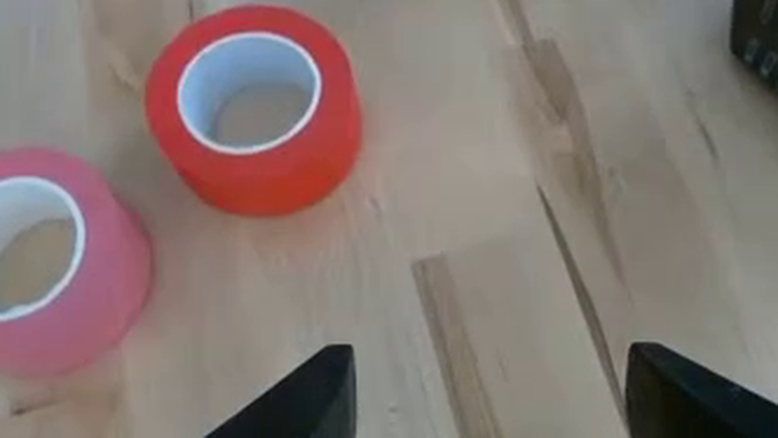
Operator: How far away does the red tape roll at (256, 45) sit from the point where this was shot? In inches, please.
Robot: 9
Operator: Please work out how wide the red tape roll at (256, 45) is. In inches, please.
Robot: 2
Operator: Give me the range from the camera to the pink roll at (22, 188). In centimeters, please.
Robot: 22
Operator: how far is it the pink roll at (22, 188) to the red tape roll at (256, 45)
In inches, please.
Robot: 3
